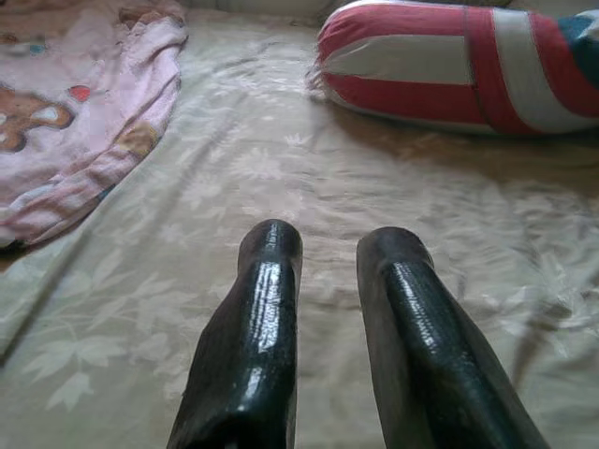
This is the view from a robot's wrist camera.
depth of the point at (136, 248): 42 cm
depth of the point at (118, 162): 50 cm
depth of the point at (110, 364): 32 cm
depth of the point at (143, 142): 55 cm
depth of the point at (299, 129): 67 cm
depth of the point at (329, 310): 38 cm
